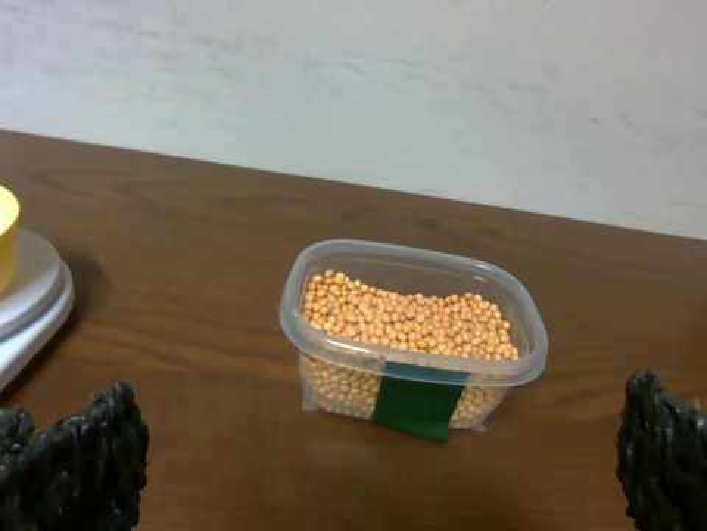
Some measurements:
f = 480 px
1. Is 0.08m more than the distance from the fingertips to the container at (x=342, y=363)?
no
